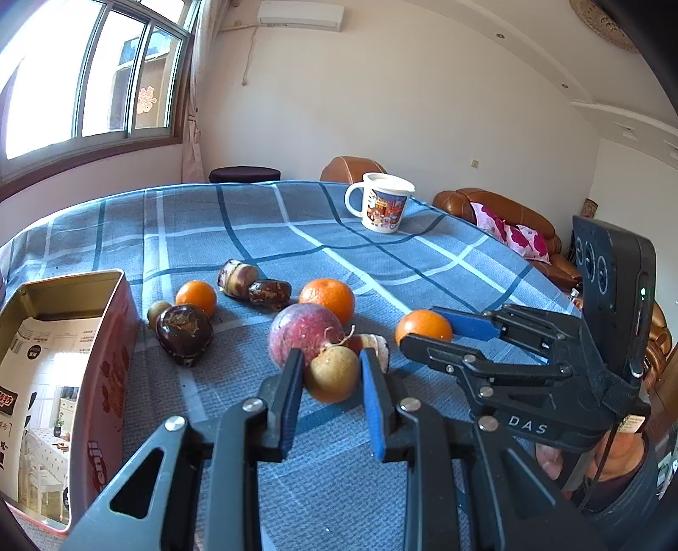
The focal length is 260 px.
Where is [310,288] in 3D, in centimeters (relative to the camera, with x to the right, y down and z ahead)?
(-1.7, -0.1, 21.7)

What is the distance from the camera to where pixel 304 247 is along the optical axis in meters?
0.35

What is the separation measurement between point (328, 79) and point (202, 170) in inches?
59.45

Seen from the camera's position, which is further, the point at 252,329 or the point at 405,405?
the point at 252,329

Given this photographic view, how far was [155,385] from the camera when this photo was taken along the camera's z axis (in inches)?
5.44

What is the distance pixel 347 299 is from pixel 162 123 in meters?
2.37

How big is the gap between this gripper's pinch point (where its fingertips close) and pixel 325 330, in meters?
0.03

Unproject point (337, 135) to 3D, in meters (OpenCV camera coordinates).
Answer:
(0.053, -1.470, 2.161)

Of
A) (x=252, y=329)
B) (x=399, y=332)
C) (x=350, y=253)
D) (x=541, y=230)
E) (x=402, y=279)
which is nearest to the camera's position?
(x=399, y=332)

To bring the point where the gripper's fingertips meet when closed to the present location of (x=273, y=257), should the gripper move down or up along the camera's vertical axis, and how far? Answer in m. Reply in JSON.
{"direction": "up", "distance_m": 0.075}

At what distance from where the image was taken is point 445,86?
1.85 metres

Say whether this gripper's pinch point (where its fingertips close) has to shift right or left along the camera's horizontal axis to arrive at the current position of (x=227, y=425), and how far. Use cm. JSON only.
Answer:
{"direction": "left", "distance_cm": 3.1}

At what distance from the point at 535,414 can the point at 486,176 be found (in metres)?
3.21

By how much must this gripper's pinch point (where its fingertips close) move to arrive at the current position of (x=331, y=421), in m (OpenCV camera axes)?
(0.000, 0.048, 0.018)

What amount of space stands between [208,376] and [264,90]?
261.3 centimetres

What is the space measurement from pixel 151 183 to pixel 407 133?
2340 millimetres

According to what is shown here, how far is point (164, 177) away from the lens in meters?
1.64

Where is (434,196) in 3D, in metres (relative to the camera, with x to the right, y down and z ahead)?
(1.125, -1.027, 2.543)

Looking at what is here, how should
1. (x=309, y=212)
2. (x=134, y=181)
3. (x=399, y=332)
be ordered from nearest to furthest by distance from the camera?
1. (x=399, y=332)
2. (x=309, y=212)
3. (x=134, y=181)

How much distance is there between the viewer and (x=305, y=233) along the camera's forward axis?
40.6 cm

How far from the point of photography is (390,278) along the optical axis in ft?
1.06

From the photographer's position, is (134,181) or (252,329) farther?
(134,181)

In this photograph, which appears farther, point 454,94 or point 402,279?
point 454,94

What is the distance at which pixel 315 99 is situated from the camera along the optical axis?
76.35 inches

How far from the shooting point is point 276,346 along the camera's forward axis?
0.16 metres

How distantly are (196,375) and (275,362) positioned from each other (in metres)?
0.06

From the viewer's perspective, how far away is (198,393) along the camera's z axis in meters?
0.14
